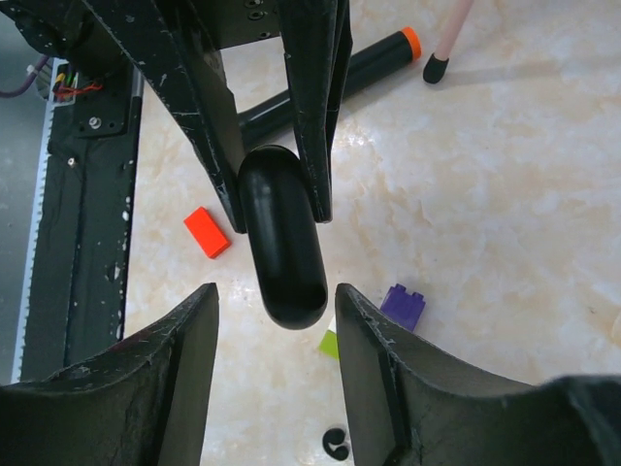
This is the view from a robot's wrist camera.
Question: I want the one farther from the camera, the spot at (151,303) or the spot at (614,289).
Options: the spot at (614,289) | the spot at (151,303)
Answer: the spot at (151,303)

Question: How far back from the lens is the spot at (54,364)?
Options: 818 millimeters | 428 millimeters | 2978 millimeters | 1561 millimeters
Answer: 428 millimeters

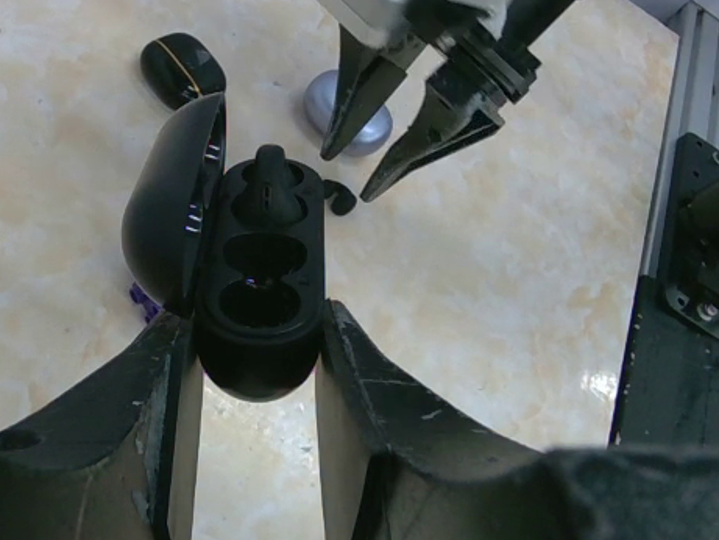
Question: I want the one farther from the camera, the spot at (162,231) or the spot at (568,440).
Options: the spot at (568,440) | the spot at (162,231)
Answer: the spot at (568,440)

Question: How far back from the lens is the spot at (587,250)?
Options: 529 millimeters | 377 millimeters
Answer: 529 millimeters

